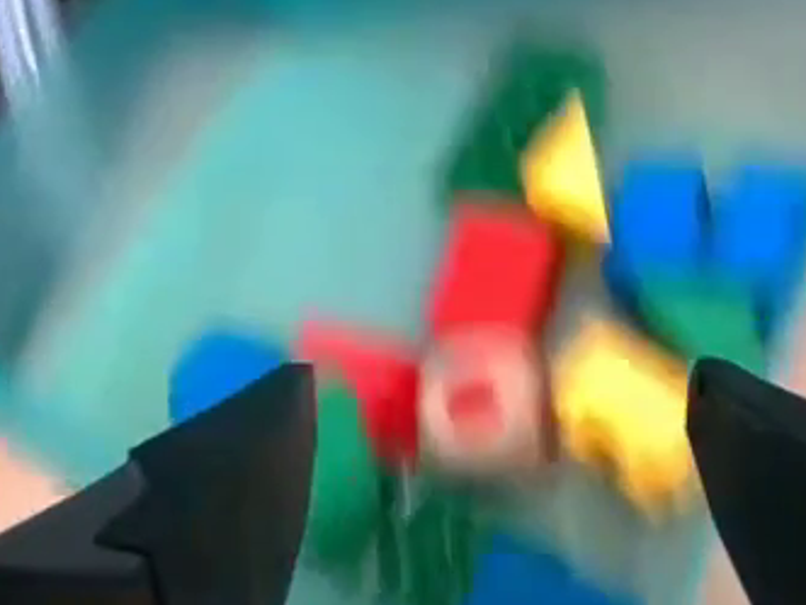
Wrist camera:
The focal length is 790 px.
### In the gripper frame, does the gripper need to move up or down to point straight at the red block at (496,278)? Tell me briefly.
Shift down.

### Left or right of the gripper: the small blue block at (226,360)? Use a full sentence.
To grasp the small blue block at (226,360), the jaws have to slide left.

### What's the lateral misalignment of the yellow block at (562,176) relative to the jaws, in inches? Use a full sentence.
The left-right offset of the yellow block at (562,176) with respect to the end effector is 0.9 in right.

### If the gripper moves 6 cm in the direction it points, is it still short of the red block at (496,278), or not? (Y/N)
Y

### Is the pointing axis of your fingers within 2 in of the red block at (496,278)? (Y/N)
Y

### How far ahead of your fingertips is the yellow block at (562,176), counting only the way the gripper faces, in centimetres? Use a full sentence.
The yellow block at (562,176) lies ahead of the gripper tips, along the gripper axis, by 10.2 cm.

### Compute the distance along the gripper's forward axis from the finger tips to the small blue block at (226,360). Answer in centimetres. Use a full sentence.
Measured along the approach axis, the fingertips are short of the small blue block at (226,360) by 11.5 cm.

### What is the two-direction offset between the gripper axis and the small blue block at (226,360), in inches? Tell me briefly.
Go 2.9 in left and 2.2 in down.

